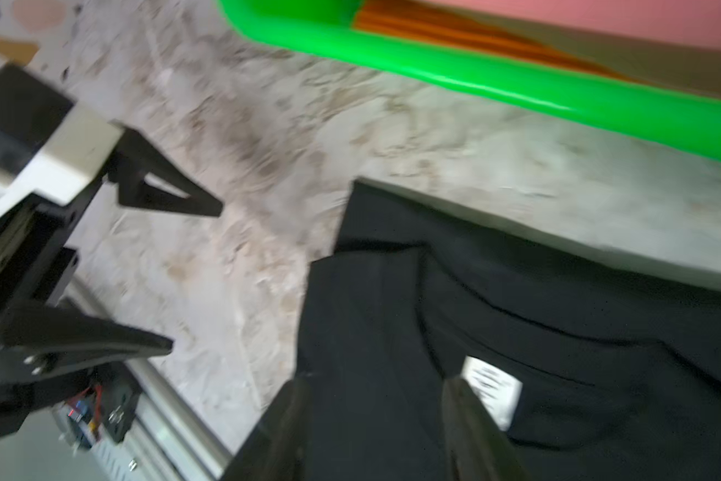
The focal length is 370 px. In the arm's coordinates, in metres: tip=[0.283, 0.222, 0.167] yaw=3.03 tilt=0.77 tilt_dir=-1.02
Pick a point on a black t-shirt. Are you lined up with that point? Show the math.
Black t-shirt: pixel (686, 397)
Going straight down, the gripper lands at: (504, 306)
Offset right in the picture: about 0.082 m
Offset up in the picture: about -0.029 m
Picture right, in the arm's axes = (cos(yaw), sin(yaw)) = (cos(3.03), sin(3.03)) = (-0.994, 0.111)
Picture up, in the arm's axes = (-sin(yaw), cos(yaw)) = (-0.111, -0.994)
Move = offset right * picture right + offset up * picture up = 0.082 * (-0.994, 0.111) + (-0.029) * (-0.111, -0.994) = (-0.078, 0.038) m
New position = tip + move = (0.283, 0.222) + (-0.078, 0.038) = (0.205, 0.260) m
Distance to move = sqrt((-0.078)^2 + 0.038^2) = 0.087 m
Lined up (within 0.02 m)? 0.087 >= 0.02, so no
